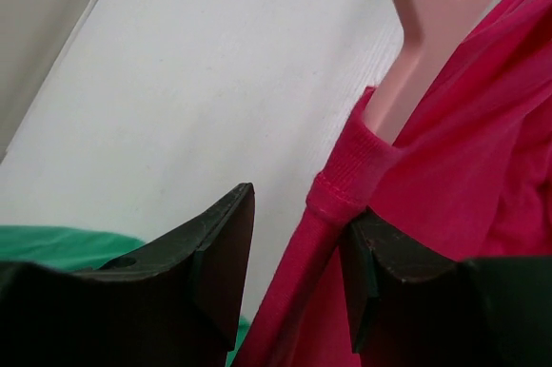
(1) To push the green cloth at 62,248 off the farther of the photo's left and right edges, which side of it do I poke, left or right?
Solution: Left.
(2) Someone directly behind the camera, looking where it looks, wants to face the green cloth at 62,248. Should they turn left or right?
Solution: Left.
